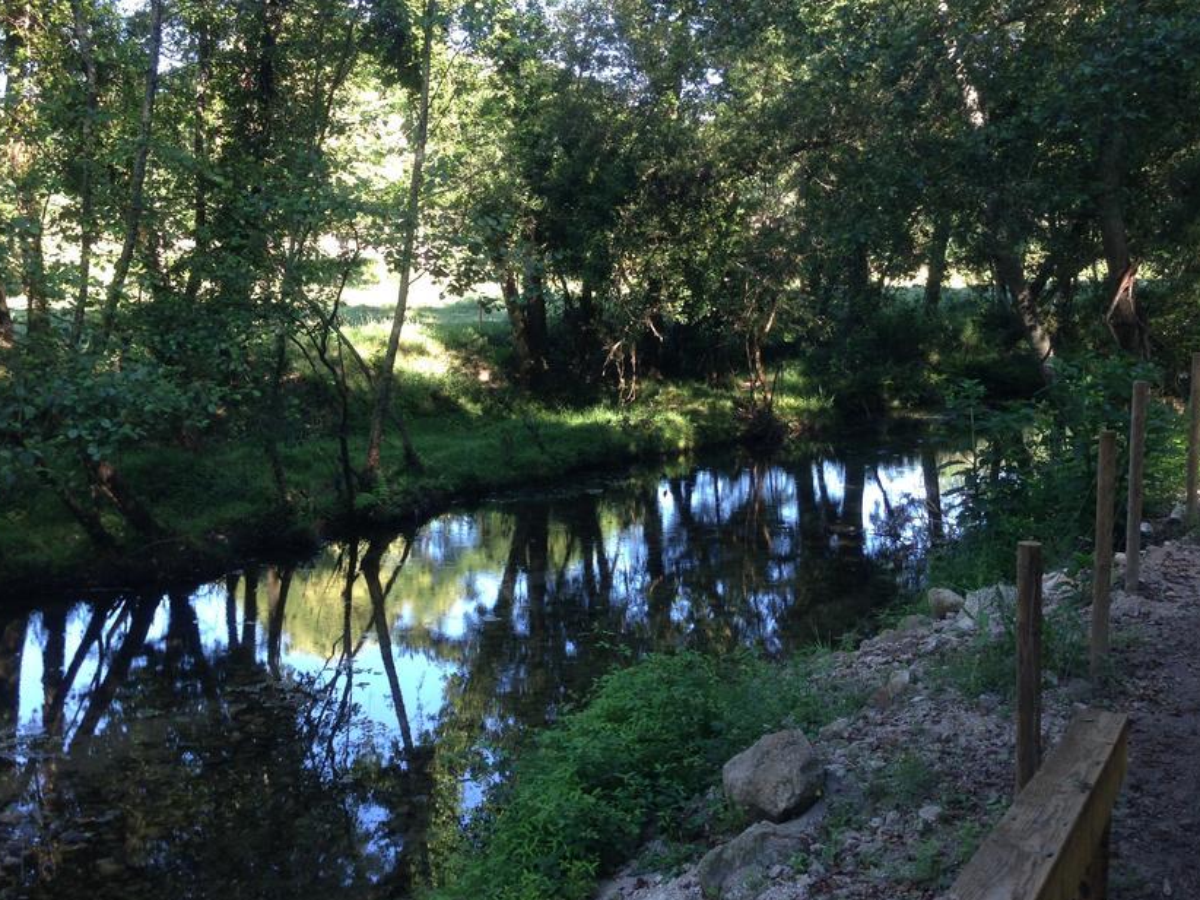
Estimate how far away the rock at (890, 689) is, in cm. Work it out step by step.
Edges: (874, 707), (911, 670)
True size ≈ 35.6 cm
Apparent size = √((911 − 874)² + (707 − 670)²) = 52 px
Focal length ≈ 1170 px
Depth = focal length × true size ÷ apparent size = 1170 × 35.6 ÷ 52 = 801.0 cm
